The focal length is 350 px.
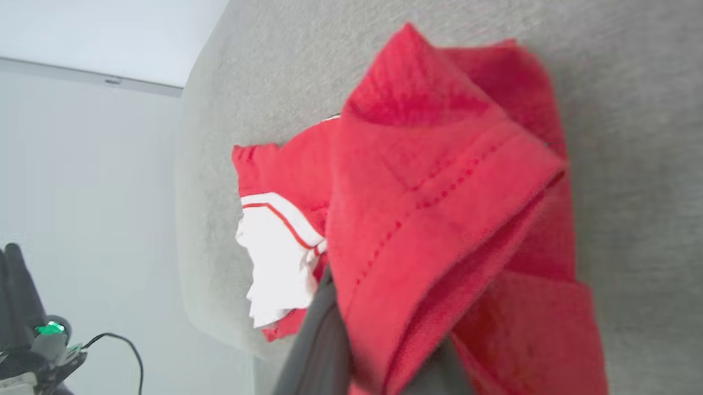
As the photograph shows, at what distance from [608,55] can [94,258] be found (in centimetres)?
106.0

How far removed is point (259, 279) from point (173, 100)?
38.82 inches

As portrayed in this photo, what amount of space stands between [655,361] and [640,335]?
11mm

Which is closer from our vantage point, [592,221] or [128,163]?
[592,221]

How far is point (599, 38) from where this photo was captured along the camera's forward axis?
127 millimetres

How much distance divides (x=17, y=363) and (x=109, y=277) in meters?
0.703

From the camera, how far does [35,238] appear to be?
0.800 metres

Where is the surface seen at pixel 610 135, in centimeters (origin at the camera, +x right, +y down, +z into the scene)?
(9.9, -2.4, 12.5)

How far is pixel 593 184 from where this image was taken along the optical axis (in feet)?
0.424

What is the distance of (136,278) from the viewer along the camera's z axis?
0.896m

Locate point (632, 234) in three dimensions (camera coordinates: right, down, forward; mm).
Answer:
(106, 14, 121)

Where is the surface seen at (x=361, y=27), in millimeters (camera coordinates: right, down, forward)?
(7, -114, 232)

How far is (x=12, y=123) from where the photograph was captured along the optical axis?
0.864 meters

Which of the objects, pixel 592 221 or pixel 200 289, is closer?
pixel 592 221

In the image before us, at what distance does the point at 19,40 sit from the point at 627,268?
1173 millimetres

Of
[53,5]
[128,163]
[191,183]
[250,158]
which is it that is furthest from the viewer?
[128,163]

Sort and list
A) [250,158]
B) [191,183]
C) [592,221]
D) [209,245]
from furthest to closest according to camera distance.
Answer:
[191,183]
[209,245]
[250,158]
[592,221]

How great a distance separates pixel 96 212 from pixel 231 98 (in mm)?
703

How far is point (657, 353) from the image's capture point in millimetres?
116

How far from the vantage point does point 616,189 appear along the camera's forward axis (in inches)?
4.87

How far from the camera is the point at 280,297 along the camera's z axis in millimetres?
289

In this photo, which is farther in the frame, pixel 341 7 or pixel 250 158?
pixel 250 158

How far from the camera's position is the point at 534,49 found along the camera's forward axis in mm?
145
